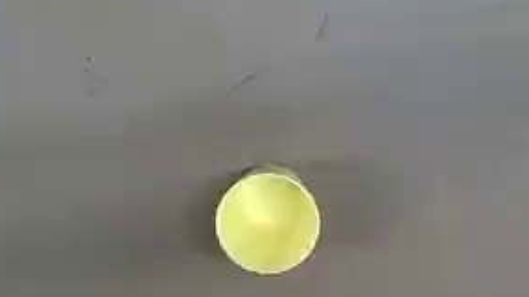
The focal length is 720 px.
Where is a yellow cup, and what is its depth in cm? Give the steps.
Position in the image: (268, 224)
Opposite edges: (230, 185), (305, 260)
Size in pixels = sqrt((305 - 230)^2 + (260 - 185)^2) = 106 px
Physical size: about 8.0 cm
Distance from the camera = focal length * physical size / size in pixels = 720 * 8.0 / 106 = 54.3 cm
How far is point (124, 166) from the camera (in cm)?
59.9
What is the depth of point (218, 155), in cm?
59.9
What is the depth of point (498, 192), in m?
0.61
